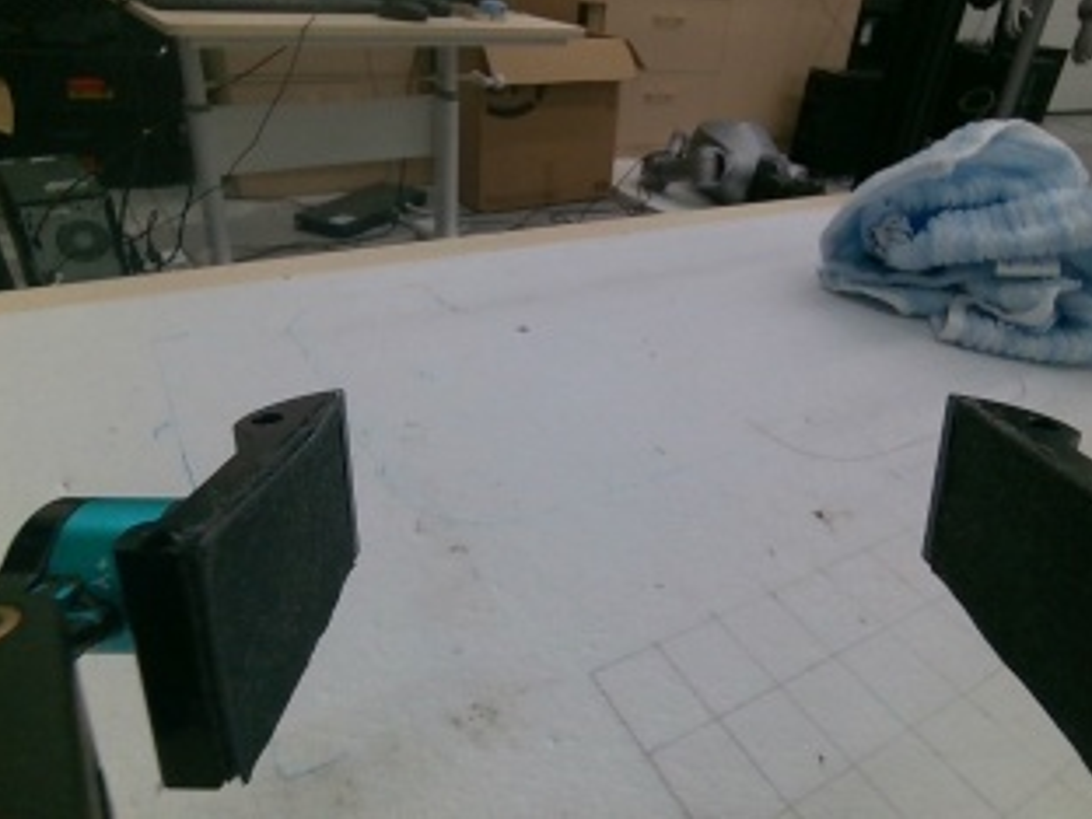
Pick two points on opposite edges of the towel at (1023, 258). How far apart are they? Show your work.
True size ≈ 10.4 cm
Opposite edges: (989, 353), (1064, 149)
Apparent size = √((1064 − 989)² + (353 − 149)²) = 217 px
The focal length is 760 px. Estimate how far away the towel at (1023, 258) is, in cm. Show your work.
Depth = focal length × true size ÷ apparent size = 760 × 10.4 ÷ 217 = 36.4 cm
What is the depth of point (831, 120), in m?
2.608
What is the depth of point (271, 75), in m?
1.833
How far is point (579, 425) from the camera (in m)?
0.276
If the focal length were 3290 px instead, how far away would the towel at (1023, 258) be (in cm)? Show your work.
Depth = focal length × true size ÷ apparent size = 3290 × 10.4 ÷ 217 = 157.7 cm
